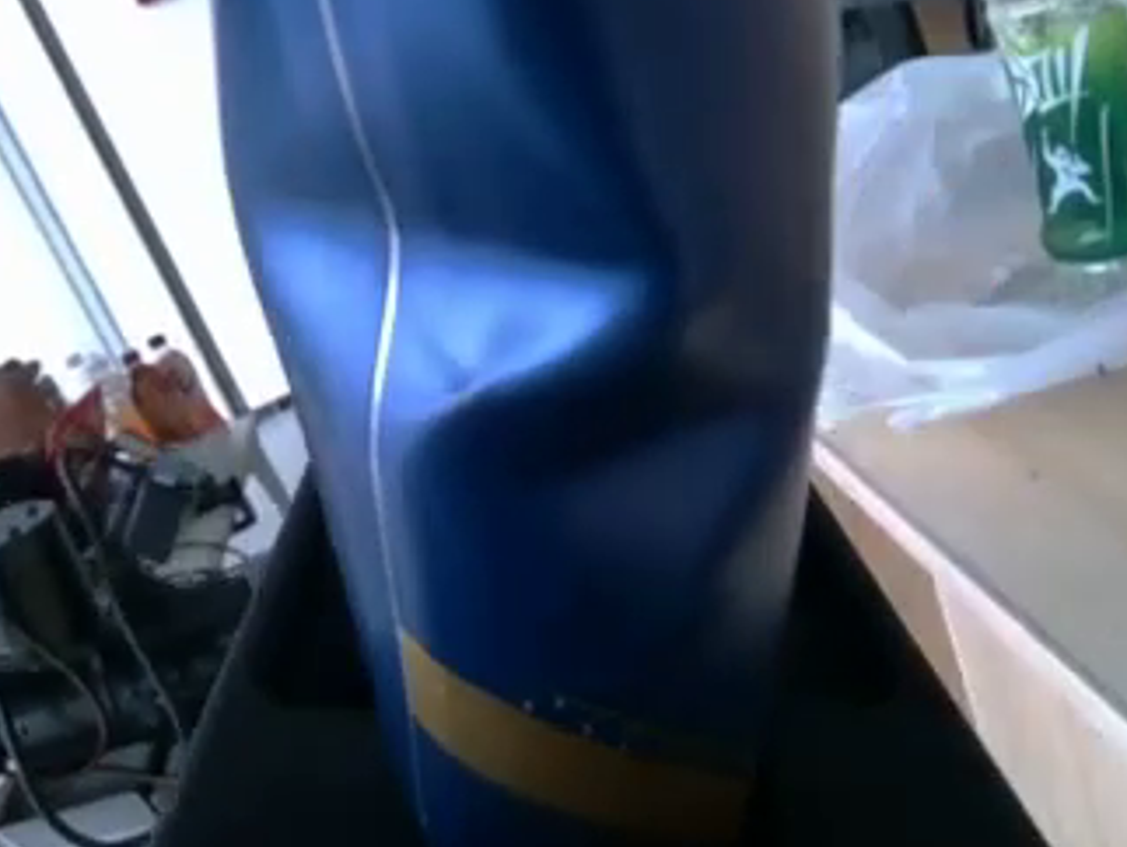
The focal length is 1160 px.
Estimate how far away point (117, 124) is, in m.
3.609
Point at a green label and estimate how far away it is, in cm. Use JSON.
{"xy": [1083, 85], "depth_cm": 61.9}
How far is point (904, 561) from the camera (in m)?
0.536
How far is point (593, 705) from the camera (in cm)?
6.4
